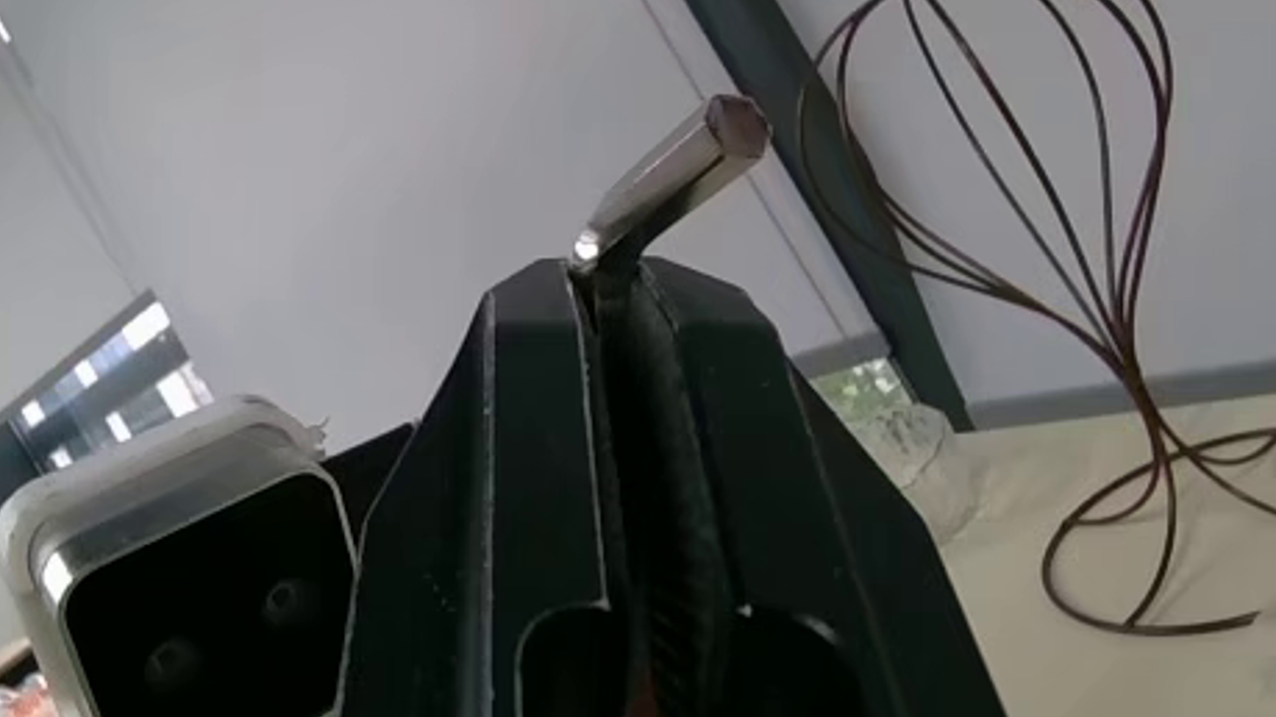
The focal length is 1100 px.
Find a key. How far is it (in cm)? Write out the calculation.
Pixel: (674, 182)
Edges: (572, 252), (758, 111)
Apparent size = √((758 − 572)² + (252 − 111)²) = 233 px
Physical size ≈ 1.9 cm
Depth = focal length × physical size ÷ apparent size = 1100 × 1.9 ÷ 233 = 9.0 cm
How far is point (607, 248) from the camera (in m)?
0.089
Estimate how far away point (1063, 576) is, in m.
0.512
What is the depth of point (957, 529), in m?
0.606
